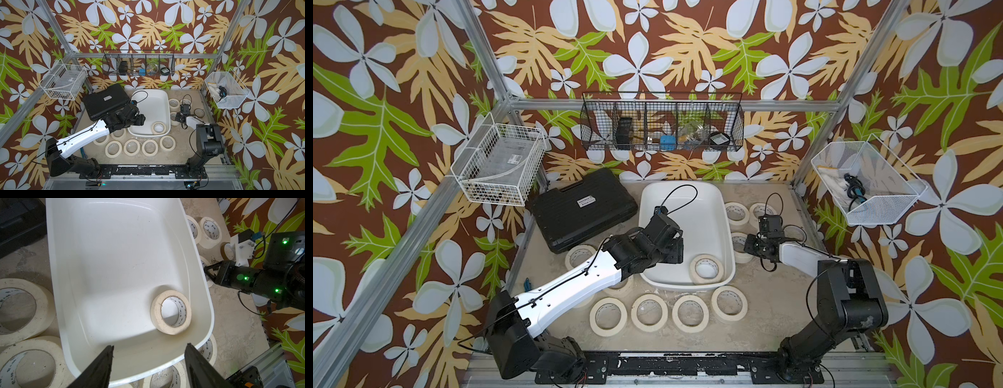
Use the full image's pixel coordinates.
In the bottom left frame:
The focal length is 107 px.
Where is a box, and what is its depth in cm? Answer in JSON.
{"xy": [115, 263], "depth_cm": 31.0}
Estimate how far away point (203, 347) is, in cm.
34.0
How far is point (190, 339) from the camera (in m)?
0.265
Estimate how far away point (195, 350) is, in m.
0.084
